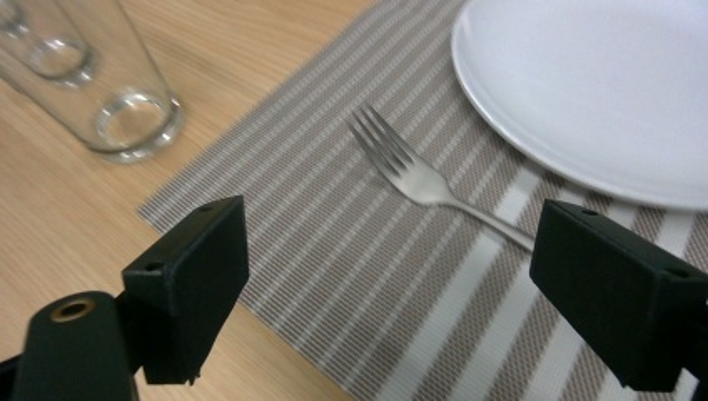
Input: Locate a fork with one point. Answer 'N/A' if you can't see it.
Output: (421, 177)
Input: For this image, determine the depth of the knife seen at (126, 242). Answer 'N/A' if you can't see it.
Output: N/A
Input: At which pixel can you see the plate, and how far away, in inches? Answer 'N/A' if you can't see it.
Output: (586, 86), 8.6 inches
